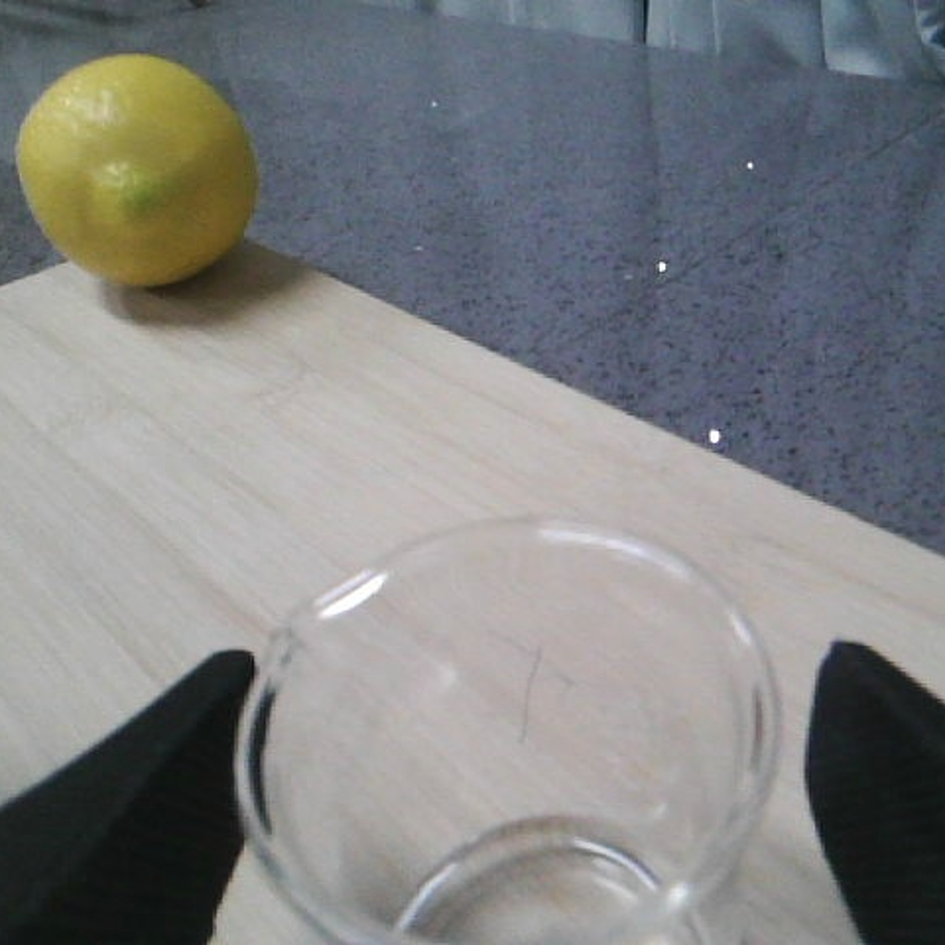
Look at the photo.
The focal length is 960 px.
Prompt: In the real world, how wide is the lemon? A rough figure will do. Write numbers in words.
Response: Six centimetres.

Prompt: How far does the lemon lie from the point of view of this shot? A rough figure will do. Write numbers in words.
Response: Twenty-six centimetres.

